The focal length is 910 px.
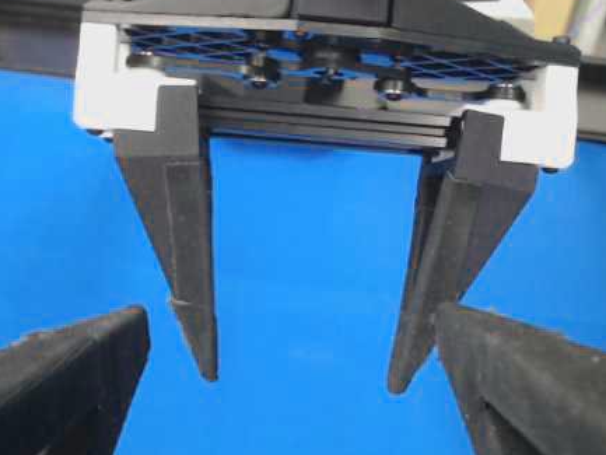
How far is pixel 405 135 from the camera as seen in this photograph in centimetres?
24.2

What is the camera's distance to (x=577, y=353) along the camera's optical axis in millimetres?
115

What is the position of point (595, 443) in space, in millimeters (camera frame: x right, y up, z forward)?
(30, -22, 91)

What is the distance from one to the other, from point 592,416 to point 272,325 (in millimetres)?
489

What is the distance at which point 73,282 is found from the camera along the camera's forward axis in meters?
0.582

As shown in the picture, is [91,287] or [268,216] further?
[268,216]

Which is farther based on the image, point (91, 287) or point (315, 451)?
point (91, 287)

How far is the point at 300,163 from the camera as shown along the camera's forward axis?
2.375ft

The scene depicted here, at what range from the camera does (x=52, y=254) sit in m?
0.600

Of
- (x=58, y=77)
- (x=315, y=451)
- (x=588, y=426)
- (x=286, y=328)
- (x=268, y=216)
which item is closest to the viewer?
(x=588, y=426)

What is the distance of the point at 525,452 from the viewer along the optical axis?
125mm

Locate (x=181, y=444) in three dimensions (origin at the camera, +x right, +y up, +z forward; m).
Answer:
(-0.066, -0.118, 0.488)

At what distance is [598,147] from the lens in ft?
2.584

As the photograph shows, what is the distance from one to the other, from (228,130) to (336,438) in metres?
0.307

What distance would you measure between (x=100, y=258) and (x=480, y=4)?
70.0cm

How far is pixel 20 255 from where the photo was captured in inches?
23.38

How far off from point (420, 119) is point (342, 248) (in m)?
0.408

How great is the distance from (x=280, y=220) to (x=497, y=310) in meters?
0.168

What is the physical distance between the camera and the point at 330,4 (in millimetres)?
215

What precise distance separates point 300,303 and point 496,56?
0.393m

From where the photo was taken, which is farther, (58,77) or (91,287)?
(58,77)

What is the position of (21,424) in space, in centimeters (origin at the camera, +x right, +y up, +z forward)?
(-3.2, -2.3, 10.3)

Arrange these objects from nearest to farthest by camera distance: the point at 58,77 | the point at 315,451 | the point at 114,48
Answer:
the point at 114,48 < the point at 315,451 < the point at 58,77
